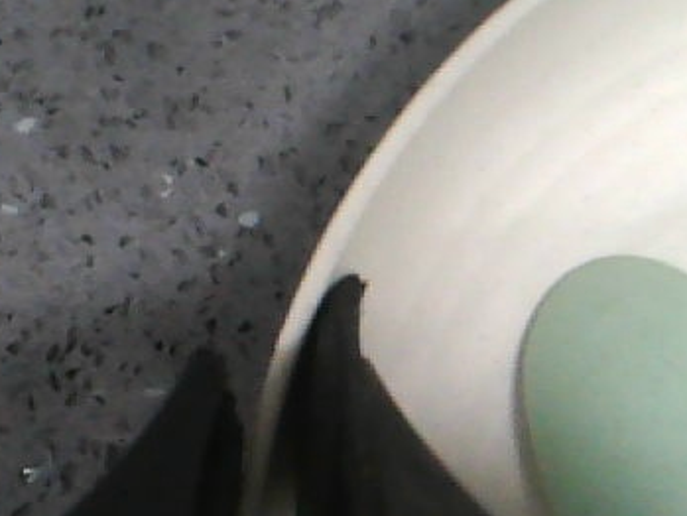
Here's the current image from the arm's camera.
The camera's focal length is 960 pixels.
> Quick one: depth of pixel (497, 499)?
~15.2cm.
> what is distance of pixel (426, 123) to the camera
~13.8cm.
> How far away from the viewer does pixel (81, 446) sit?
~14.6cm.
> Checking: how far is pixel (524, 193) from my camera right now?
~15.3cm.
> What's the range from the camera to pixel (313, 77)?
~15.6cm.
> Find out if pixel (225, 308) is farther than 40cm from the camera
No.
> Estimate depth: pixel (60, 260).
~14.9cm.
